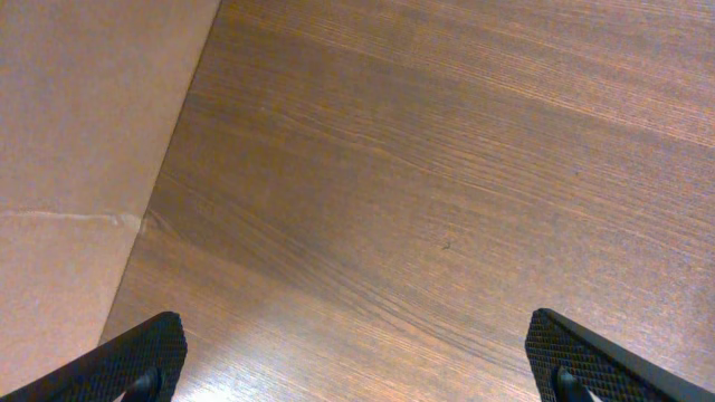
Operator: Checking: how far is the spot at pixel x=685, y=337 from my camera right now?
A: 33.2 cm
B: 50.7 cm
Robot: A: 33.2 cm
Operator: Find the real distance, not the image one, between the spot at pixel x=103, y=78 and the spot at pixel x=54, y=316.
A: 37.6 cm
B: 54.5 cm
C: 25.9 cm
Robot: C: 25.9 cm
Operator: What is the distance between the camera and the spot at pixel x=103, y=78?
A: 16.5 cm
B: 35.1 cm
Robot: B: 35.1 cm
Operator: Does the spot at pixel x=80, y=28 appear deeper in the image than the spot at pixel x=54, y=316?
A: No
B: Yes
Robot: A: No
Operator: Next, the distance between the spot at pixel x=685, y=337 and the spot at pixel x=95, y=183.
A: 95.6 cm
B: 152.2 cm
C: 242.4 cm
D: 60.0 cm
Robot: D: 60.0 cm
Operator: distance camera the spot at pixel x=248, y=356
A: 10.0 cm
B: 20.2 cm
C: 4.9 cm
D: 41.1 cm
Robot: D: 41.1 cm
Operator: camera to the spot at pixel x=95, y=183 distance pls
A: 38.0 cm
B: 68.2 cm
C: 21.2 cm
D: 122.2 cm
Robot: A: 38.0 cm
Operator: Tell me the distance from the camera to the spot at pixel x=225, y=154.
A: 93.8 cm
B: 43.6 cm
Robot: B: 43.6 cm
